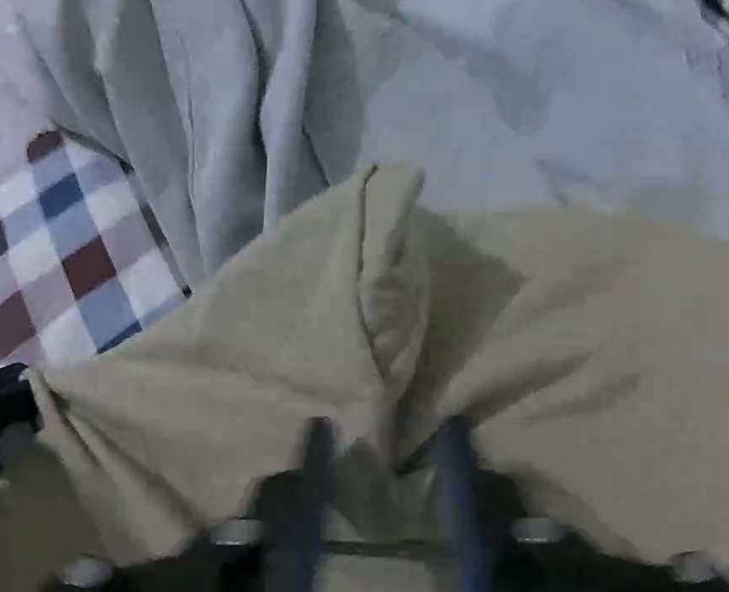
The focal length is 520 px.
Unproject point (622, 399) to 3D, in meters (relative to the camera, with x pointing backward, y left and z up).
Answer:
(-0.143, -0.078, -0.031)

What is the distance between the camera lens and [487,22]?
0.240 meters

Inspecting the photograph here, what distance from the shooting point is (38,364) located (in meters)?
0.184

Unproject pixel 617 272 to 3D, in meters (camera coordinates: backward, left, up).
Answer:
(-0.155, -0.082, 0.008)

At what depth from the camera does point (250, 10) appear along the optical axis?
17.8cm

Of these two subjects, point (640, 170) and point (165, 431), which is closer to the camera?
point (165, 431)

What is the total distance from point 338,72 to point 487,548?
17.3cm

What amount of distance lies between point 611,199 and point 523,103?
0.062 meters

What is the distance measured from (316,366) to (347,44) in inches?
5.12

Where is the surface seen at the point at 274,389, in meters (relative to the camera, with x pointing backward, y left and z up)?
(-0.143, 0.025, -0.026)

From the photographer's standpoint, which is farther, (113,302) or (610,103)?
(610,103)

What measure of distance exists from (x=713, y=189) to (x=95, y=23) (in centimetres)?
30.9

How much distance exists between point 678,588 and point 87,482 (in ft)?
0.589

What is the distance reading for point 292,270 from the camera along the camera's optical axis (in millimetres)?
148

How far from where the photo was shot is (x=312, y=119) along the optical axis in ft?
0.599

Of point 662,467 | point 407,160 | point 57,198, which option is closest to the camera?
point 662,467

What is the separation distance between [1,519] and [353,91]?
224mm

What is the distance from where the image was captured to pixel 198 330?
0.152 meters

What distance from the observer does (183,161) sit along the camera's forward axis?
7.35 inches

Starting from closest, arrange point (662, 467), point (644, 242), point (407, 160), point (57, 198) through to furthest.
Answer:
1. point (662, 467)
2. point (644, 242)
3. point (407, 160)
4. point (57, 198)

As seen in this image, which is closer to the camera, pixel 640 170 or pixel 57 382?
pixel 57 382

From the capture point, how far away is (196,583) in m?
0.065

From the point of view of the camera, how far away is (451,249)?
0.159 m
